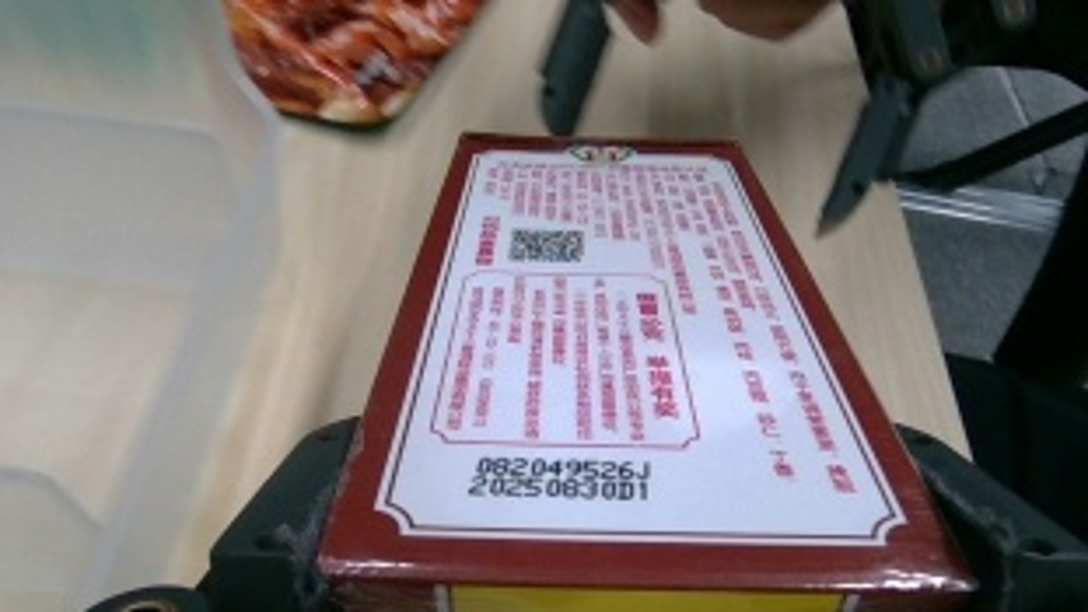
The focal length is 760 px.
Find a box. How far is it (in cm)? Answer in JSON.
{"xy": [634, 533], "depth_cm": 7.1}
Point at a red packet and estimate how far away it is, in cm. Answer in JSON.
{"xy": [341, 57], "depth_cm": 30.5}
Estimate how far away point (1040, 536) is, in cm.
6.7
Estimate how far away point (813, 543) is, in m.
0.07
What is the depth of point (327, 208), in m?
0.27
